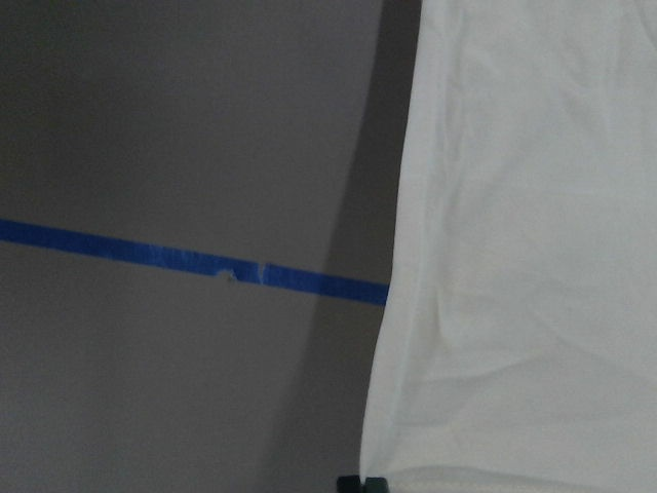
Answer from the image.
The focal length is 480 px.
Operator: How far from the camera would you say the spot at column 360, row 292 is? Roughly is fine.
Robot: About 22 centimeters.
Operator: Tell me the distance from the camera to the spot at column 540, row 109. Roughly is fine.
Robot: About 21 centimeters.
Operator: Depth of the spot at column 20, row 257 from the viewer? Roughly is fine.
Robot: About 22 centimeters.
Operator: Camera-to-spot at column 205, row 63 range? Roughly is fine.
Robot: About 21 centimeters.
Operator: I'm checking: the spot at column 133, row 419 further than 17 centimeters from the camera? Answer yes or no.
Robot: Yes.
